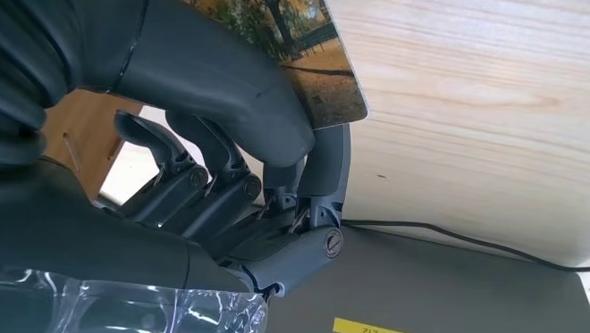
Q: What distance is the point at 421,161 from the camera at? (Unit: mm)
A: 274
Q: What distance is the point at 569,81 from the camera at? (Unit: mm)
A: 186
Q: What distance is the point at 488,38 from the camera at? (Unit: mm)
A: 178
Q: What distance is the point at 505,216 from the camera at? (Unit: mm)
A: 313
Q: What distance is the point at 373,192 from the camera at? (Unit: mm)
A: 330
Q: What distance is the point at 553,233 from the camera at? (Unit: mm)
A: 317
